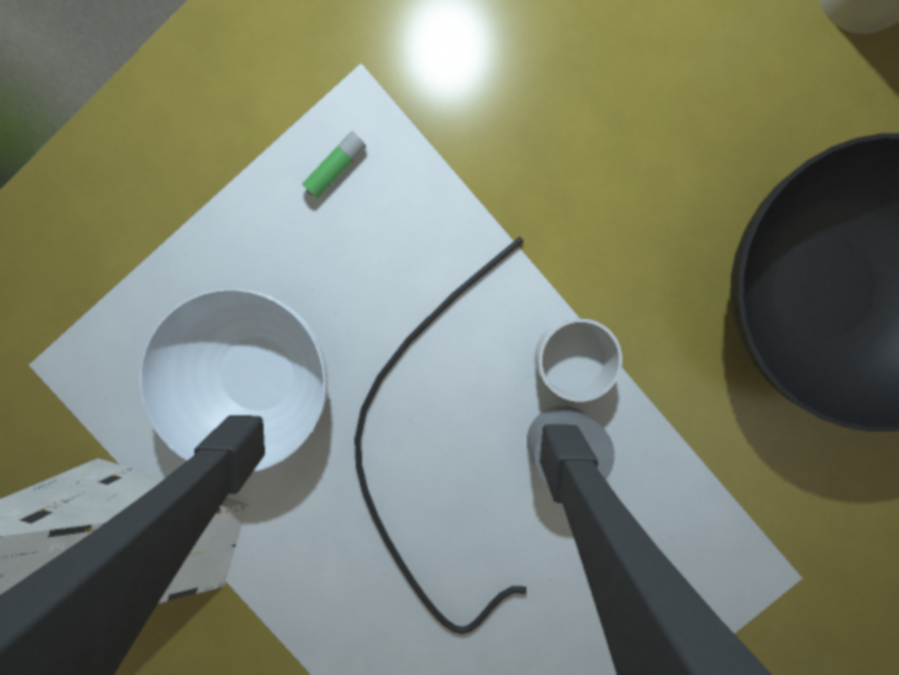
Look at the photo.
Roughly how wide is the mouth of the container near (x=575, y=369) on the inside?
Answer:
50 millimeters
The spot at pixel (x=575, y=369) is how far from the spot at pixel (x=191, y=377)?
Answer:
269 millimeters
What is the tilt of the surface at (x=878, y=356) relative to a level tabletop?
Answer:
34°
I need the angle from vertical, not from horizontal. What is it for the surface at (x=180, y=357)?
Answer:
44°
